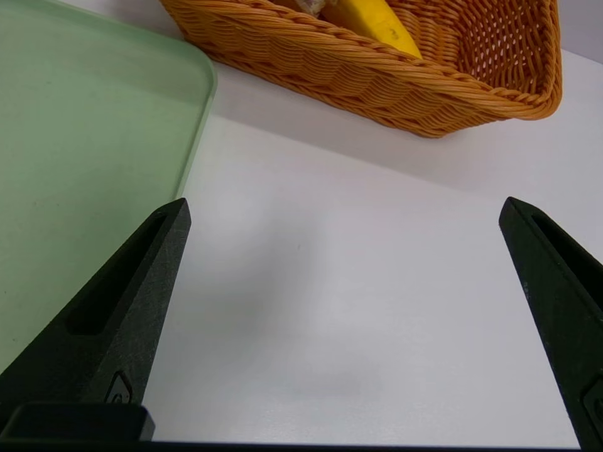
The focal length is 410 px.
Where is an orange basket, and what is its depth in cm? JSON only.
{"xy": [434, 91], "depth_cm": 24.9}
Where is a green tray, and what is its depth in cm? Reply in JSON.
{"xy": [52, 134], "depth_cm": 25.5}
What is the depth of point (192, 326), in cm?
23.7
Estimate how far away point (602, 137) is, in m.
0.396
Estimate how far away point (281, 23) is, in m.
0.224
